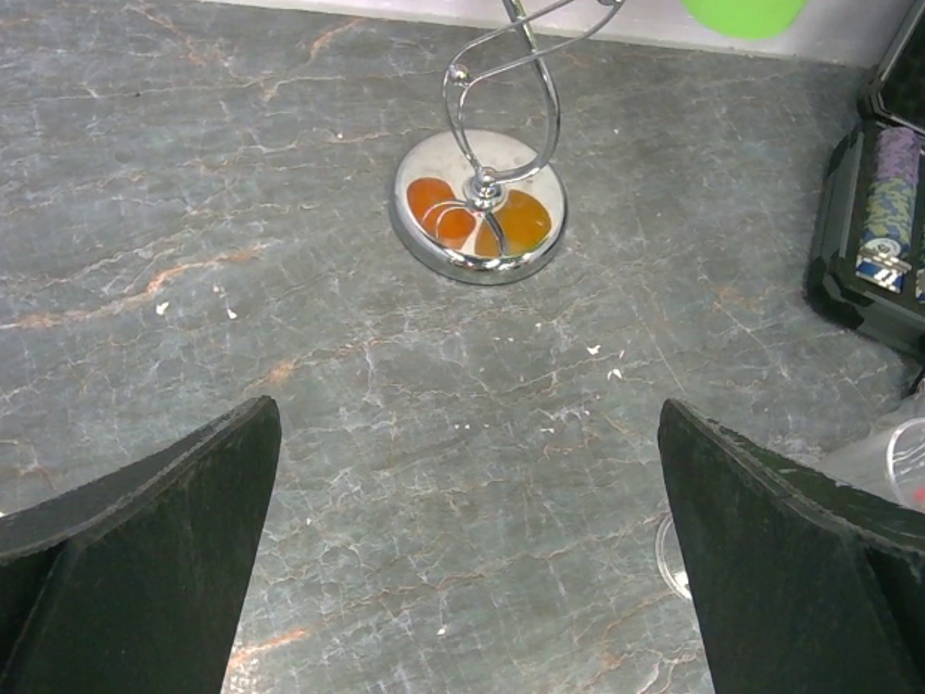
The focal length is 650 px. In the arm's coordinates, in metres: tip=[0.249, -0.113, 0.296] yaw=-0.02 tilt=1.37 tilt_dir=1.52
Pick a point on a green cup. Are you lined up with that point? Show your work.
Green cup: pixel (745, 8)
Where the gripper would land if it went straight down: (394, 582)
Gap right in the image ≈ 0.170 m
Gap up in the image ≈ 0.288 m
Image right, in the arm's axes = (cos(yaw), sin(yaw)) = (cos(-0.02), sin(-0.02)) = (1.000, -0.020)
Image up, in the arm's axes = (-sin(yaw), cos(yaw)) = (0.020, 1.000)
Move = gap right × image right + gap up × image up = 0.170 × (1.000, -0.020) + 0.288 × (0.020, 1.000) = (0.176, 0.285) m
Target = tip + move = (0.249, -0.113) + (0.176, 0.285) = (0.425, 0.172) m
Distance to move = √(0.176² + 0.285²) = 0.335 m
Lined up (within 0.02 m)? 0.335 ≥ 0.02, so no
